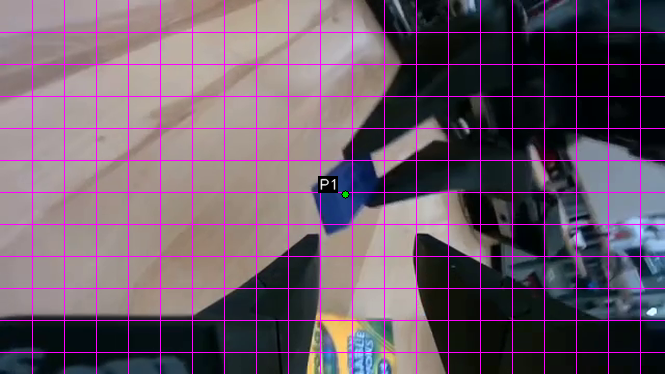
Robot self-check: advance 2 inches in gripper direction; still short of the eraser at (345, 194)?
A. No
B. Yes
A.
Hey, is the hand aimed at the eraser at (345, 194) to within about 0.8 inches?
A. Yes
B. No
A.
